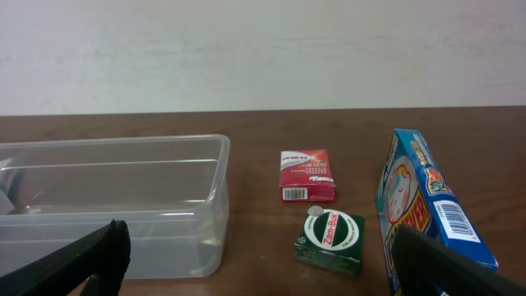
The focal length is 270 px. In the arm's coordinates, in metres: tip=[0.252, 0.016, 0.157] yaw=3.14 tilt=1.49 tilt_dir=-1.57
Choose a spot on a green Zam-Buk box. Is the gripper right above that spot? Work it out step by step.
Green Zam-Buk box: pixel (327, 245)
Spot straight below the gripper: below the picture
Error right in the picture ~ 0.050 m
Error up in the picture ~ 0.113 m
Picture right, in the arm's axes = (cos(yaw), sin(yaw)) = (cos(3.14), sin(3.14)) = (-1.000, 0.002)
Picture up, in the arm's axes = (-sin(yaw), cos(yaw)) = (-0.002, -1.000)
Move = error right * picture right + error up * picture up = 0.050 * (-1.000, 0.002) + 0.113 * (-0.002, -1.000) = (-0.050, -0.113) m
Goal = tip + move = (0.252, 0.016) + (-0.050, -0.113) = (0.202, -0.097) m
Length of the move = sqrt((-0.050)**2 + (-0.113)**2) = 0.124 m
Lined up (within 0.02 m)? 0.124 >= 0.02, so no
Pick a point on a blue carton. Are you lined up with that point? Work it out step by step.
Blue carton: pixel (417, 201)
Spot straight below the gripper: below the picture
Error right in the picture ~ 0.121 m
Error up in the picture ~ 0.104 m
Picture right, in the arm's axes = (cos(yaw), sin(yaw)) = (cos(3.14), sin(3.14)) = (-1.000, 0.002)
Picture up, in the arm's axes = (-sin(yaw), cos(yaw)) = (-0.002, -1.000)
Move = error right * picture right + error up * picture up = 0.121 * (-1.000, 0.002) + 0.104 * (-0.002, -1.000) = (-0.121, -0.104) m
Goal = tip + move = (0.252, 0.016) + (-0.121, -0.104) = (0.131, -0.088) m
Length of the move = sqrt((-0.121)**2 + (-0.104)**2) = 0.160 m
Lined up (within 0.02 m)? 0.160 >= 0.02, so no
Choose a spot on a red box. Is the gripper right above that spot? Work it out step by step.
Red box: pixel (307, 185)
Spot straight below the gripper: below the picture
Error right in the picture ~ 0.044 m
Error up in the picture ~ 0.199 m
Picture right, in the arm's axes = (cos(yaw), sin(yaw)) = (cos(3.14), sin(3.14)) = (-1.000, 0.002)
Picture up, in the arm's axes = (-sin(yaw), cos(yaw)) = (-0.002, -1.000)
Move = error right * picture right + error up * picture up = 0.044 * (-1.000, 0.002) + 0.199 * (-0.002, -1.000) = (-0.044, -0.199) m
Goal = tip + move = (0.252, 0.016) + (-0.044, -0.199) = (0.208, -0.183) m
Length of the move = sqrt((-0.044)**2 + (-0.199)**2) = 0.204 m
Lined up (within 0.02 m)? 0.204 >= 0.02, so no
